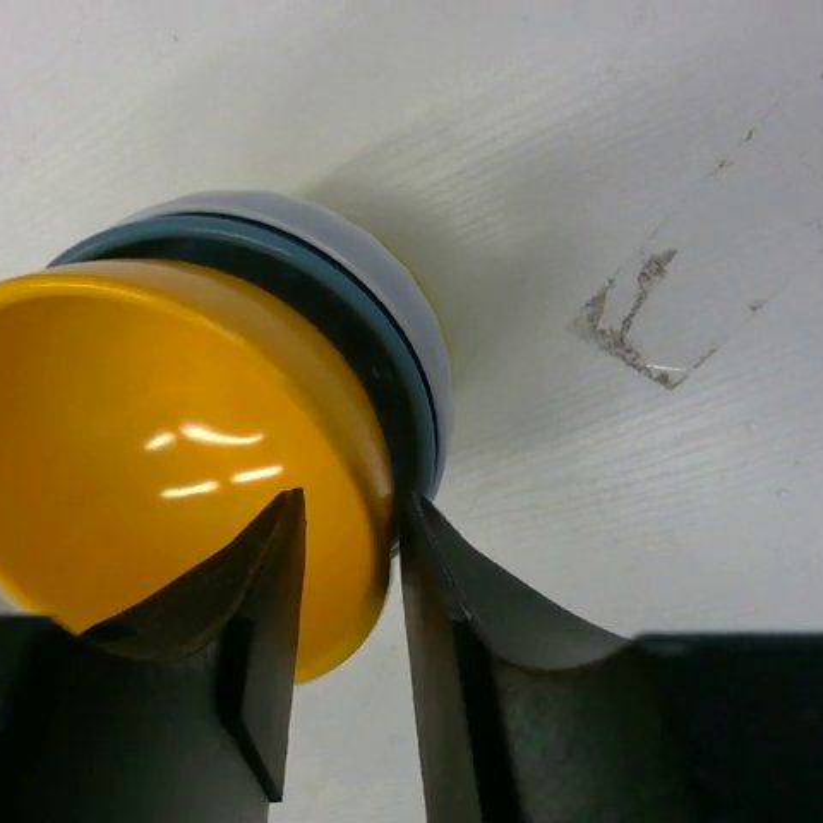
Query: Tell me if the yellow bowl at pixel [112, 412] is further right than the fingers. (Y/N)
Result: N
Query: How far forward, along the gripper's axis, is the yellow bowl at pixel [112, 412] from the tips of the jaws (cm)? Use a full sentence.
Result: In the pointing direction, the distance still to close between the jaws and the yellow bowl at pixel [112, 412] is 3.6 centimeters.
